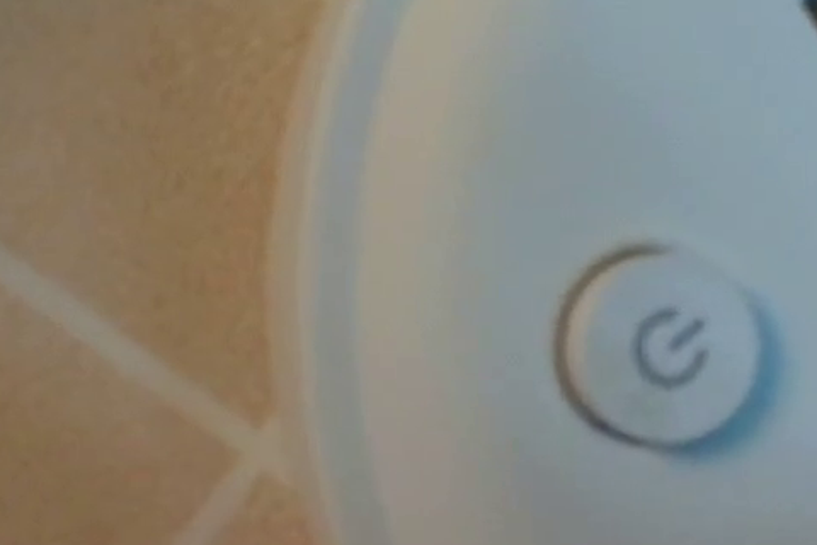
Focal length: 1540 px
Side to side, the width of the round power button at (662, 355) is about 1.6 centimeters.
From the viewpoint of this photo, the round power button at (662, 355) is 11.8 centimeters away.
